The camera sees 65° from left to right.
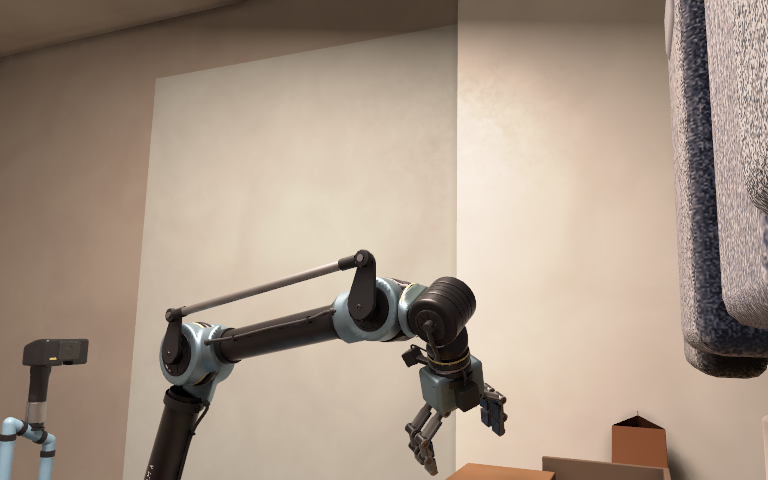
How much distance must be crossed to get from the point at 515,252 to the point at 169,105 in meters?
1.535

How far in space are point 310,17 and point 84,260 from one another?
4.426 feet

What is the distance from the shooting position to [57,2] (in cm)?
239.5

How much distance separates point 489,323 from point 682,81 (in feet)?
3.537

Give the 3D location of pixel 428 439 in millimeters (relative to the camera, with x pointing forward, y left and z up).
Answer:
(886, -65, -293)

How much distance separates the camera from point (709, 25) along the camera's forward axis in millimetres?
615

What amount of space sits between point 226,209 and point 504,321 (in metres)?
1.120

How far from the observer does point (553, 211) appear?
1.694 m

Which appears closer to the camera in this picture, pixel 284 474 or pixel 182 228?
pixel 284 474

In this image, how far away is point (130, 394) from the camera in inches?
89.87

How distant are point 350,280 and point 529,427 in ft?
2.376

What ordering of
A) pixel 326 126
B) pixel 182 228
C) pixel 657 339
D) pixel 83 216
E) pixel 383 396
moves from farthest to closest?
pixel 83 216 > pixel 182 228 > pixel 326 126 > pixel 383 396 > pixel 657 339

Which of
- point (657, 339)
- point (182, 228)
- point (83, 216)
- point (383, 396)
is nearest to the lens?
point (657, 339)

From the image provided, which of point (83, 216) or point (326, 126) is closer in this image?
point (326, 126)

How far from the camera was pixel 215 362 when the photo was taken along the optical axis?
3.536 ft

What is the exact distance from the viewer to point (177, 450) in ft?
3.719

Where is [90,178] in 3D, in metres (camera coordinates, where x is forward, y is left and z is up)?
(2.542, 1.238, 0.260)

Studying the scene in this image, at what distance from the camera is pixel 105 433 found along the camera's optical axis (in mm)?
2309

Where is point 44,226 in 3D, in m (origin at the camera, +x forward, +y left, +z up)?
(2.608, 1.470, 0.058)

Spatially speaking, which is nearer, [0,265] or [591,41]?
[591,41]

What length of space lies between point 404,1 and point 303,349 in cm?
123.8

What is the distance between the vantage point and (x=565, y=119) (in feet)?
5.640

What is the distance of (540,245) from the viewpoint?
1.695 meters
